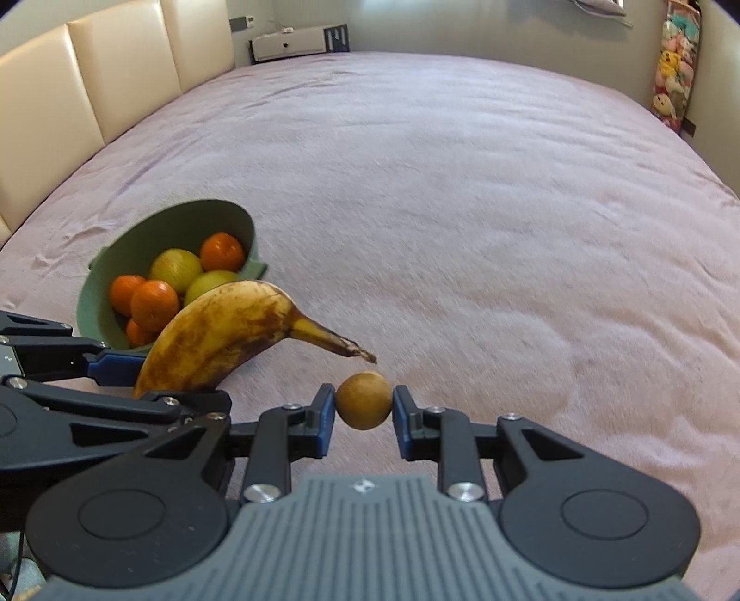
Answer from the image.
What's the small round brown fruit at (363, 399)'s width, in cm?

2.4 cm

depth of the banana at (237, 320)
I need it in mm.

149 mm

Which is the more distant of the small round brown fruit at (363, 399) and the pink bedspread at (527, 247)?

The pink bedspread

